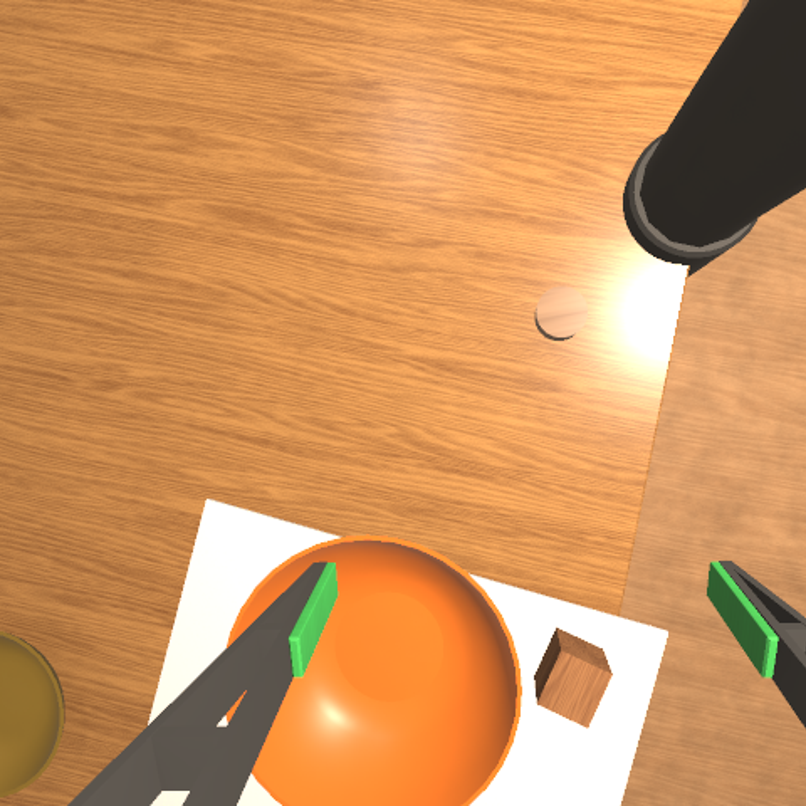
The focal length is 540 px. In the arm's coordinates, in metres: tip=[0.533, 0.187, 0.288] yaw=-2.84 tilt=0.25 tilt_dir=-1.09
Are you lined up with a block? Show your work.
Block: pixel (571, 677)
Going straight down, the gripper lands at: (513, 465)
Error right in the image: about 0.037 m
Error up in the image: about -0.134 m
Image right, in the arm's axes = (cos(yaw), sin(yaw)) = (cos(-2.84), sin(-2.84)) = (-0.955, -0.297)
Image up, in the arm's axes = (-sin(yaw), cos(yaw)) = (0.297, -0.955)
Move = error right * image right + error up * image up = 0.037 * (-0.955, -0.297) + (-0.134) * (0.297, -0.955) = (-0.075, 0.117) m
Target = tip + move = (0.533, 0.187) + (-0.075, 0.117) = (0.458, 0.304) m
Distance to move = sqrt((-0.075)^2 + 0.117^2) = 0.139 m
Lined up (within 0.02 m)? 0.139 >= 0.02, so no
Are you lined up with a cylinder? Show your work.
Cylinder: pixel (561, 313)
Going straight down, the gripper lands at: (513, 465)
Error right in the image: about 0.034 m
Error up in the image: about 0.106 m
Image right, in the arm's axes = (cos(yaw), sin(yaw)) = (cos(-2.84), sin(-2.84)) = (-0.955, -0.297)
Image up, in the arm's axes = (-sin(yaw), cos(yaw)) = (0.297, -0.955)
Move = error right * image right + error up * image up = 0.034 * (-0.955, -0.297) + 0.106 * (0.297, -0.955) = (-0.001, -0.111) m
Target = tip + move = (0.533, 0.187) + (-0.001, -0.111) = (0.532, 0.076) m
Distance to move = sqrt((-0.001)^2 + (-0.111)^2) = 0.111 m
Lined up (within 0.02 m)? 0.111 >= 0.02, so no
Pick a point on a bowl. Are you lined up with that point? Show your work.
Bowl: pixel (392, 684)
Going straight down, the gripper lands at: (513, 465)
Error right in the image: about -0.089 m
Error up in the image: about -0.158 m
Image right, in the arm's axes = (cos(yaw), sin(yaw)) = (cos(-2.84), sin(-2.84)) = (-0.955, -0.297)
Image up, in the arm's axes = (-sin(yaw), cos(yaw)) = (0.297, -0.955)
Move = error right * image right + error up * image up = -0.089 * (-0.955, -0.297) + (-0.158) * (0.297, -0.955) = (0.038, 0.177) m
Target = tip + move = (0.533, 0.187) + (0.038, 0.177) = (0.571, 0.364) m
Distance to move = sqrt(0.038^2 + 0.177^2) = 0.181 m
Lined up (within 0.02 m)? 0.181 >= 0.02, so no
